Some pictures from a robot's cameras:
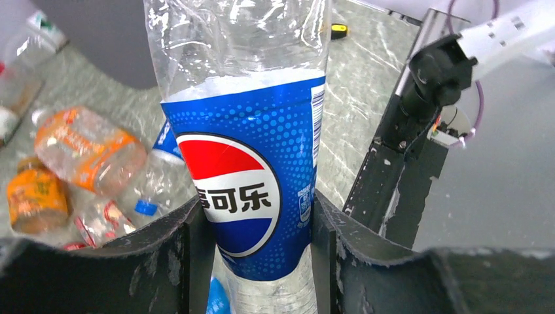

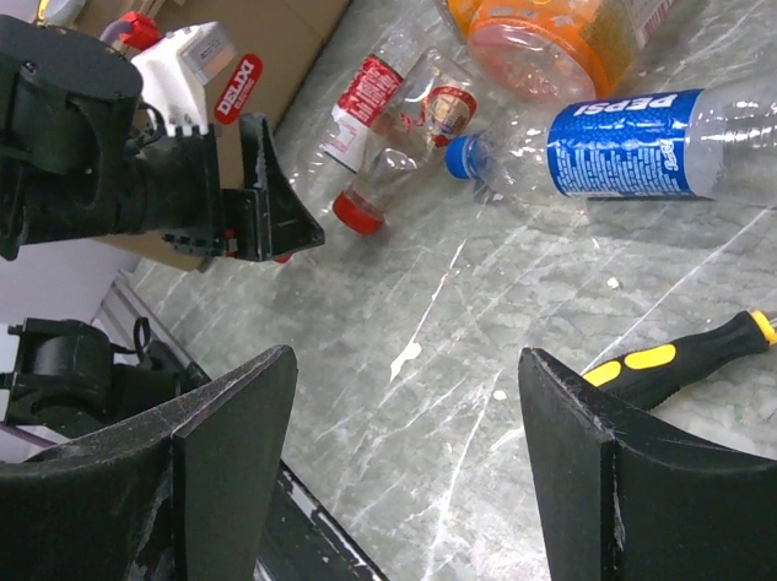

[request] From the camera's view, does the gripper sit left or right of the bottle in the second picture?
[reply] left
